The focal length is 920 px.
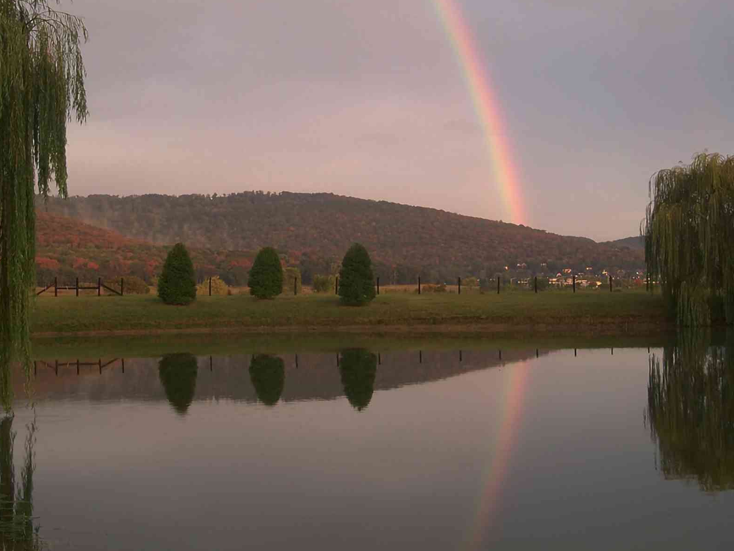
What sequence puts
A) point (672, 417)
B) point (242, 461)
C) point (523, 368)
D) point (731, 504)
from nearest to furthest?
point (731, 504), point (242, 461), point (672, 417), point (523, 368)

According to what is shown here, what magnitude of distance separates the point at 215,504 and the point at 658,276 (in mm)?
24099

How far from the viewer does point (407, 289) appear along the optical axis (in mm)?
48401

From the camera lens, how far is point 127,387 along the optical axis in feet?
62.2

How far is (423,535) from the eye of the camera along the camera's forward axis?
27.1 ft

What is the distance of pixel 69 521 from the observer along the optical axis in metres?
8.88

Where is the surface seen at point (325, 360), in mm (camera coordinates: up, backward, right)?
(-2174, -23769, -1066)

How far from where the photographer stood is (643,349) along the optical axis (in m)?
25.3

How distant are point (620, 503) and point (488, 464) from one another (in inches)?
85.4

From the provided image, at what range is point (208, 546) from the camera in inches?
318

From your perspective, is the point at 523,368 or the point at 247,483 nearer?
the point at 247,483

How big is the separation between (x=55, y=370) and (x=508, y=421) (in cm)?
1289

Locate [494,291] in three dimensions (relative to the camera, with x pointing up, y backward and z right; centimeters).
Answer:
(-79, -4616, 643)

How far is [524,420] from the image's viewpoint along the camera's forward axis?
14069mm

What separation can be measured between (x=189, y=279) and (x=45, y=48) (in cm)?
2315

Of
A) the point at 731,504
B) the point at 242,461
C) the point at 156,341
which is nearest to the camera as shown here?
the point at 731,504

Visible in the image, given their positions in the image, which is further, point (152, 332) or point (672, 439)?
point (152, 332)

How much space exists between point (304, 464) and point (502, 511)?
3053mm

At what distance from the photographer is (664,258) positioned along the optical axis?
97.4 feet

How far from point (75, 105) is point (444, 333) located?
21.4 meters

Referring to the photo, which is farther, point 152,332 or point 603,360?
point 152,332

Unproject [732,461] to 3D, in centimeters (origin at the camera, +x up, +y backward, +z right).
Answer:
(-221, -1093, 435)

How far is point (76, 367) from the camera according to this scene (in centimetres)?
2322
